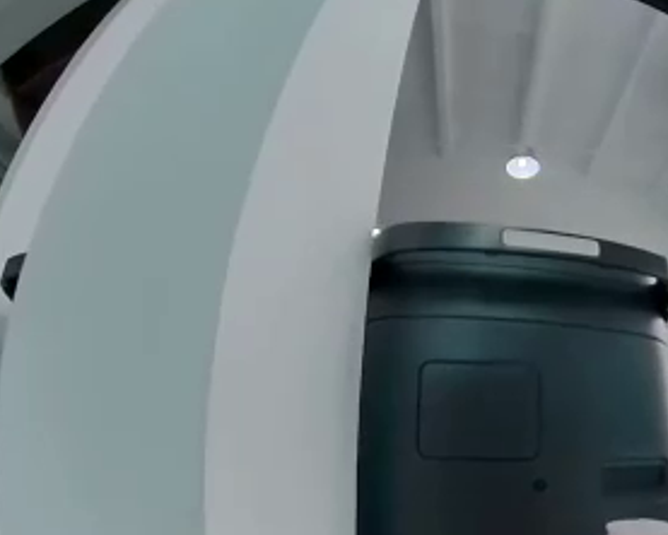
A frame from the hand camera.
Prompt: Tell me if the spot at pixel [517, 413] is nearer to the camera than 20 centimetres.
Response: no

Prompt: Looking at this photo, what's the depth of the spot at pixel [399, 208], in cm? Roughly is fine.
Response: Roughly 648 centimetres.

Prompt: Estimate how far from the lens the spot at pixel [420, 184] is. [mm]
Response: The depth is 6412 millimetres.

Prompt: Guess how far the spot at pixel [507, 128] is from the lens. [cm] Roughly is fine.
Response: That's 576 centimetres.

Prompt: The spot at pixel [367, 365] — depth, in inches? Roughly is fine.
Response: It's 18 inches away.

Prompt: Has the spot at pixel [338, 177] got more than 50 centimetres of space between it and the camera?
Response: no

